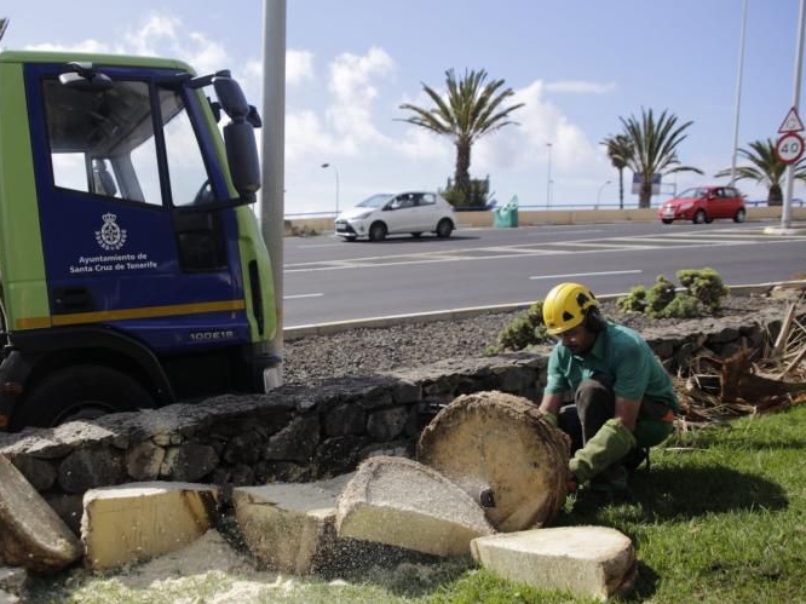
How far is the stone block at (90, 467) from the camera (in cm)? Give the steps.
Opposite edges: (57, 479), (122, 461)
True size ≈ 34.4 cm
Size in the image = √((122 - 57)² + (479 - 461)²) = 67 px
Focal length ≈ 800 px
Distance from the camera = focal length · true size / size in the image = 800 · 34.4 / 67 = 410.7 cm
